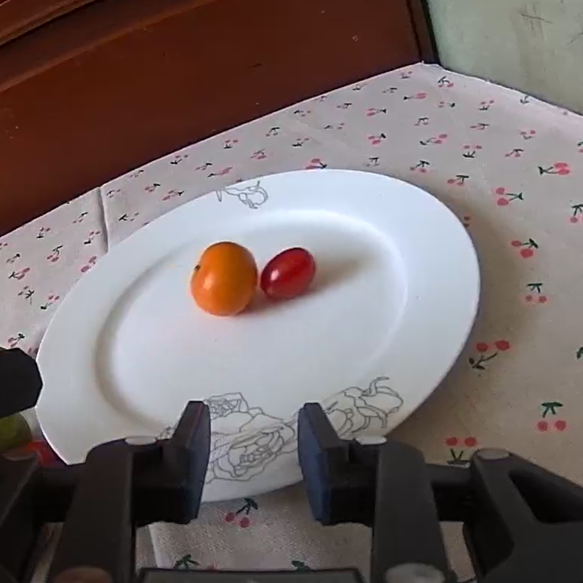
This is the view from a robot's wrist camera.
depth at the red cherry tomato at (288, 272):
247 mm
depth of the white plate at (135, 373):
243 mm
grip width for the red cherry tomato at (288, 272):
27 mm
